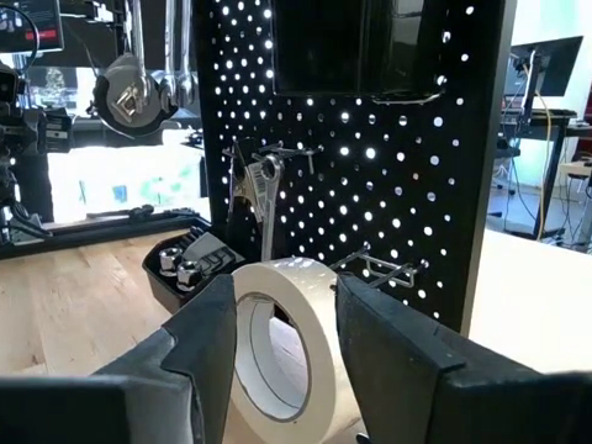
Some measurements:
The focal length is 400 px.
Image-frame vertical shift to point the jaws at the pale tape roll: down
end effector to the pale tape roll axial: 9.8 cm
